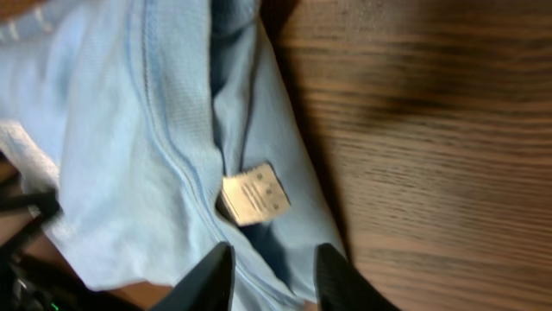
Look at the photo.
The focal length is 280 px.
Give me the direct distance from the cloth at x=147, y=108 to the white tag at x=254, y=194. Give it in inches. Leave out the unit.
2.4
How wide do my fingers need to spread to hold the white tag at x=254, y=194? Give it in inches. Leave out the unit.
1.1
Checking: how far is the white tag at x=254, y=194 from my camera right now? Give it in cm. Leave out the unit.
13.0
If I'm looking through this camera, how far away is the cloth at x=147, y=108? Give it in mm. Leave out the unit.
118
